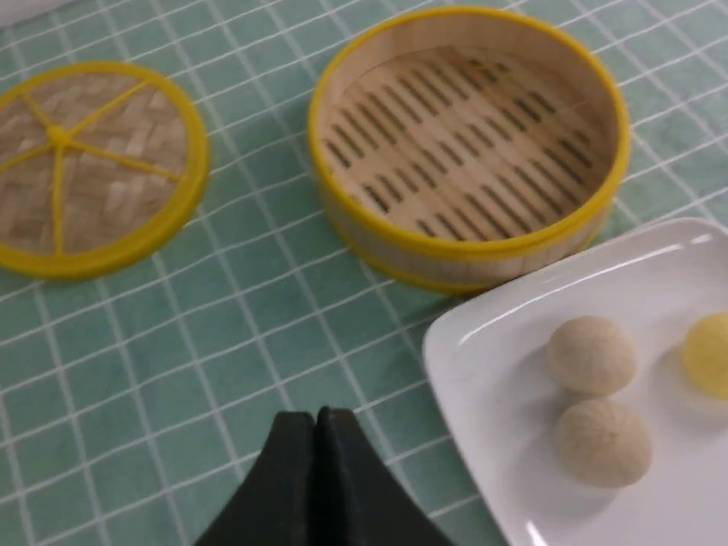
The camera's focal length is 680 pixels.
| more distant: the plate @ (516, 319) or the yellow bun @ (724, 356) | plate |
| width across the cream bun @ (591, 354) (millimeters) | 51 |
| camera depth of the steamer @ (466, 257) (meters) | 0.444 |
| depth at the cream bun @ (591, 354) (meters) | 0.419 |
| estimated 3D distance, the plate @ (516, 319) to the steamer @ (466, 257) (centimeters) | 6.1 |
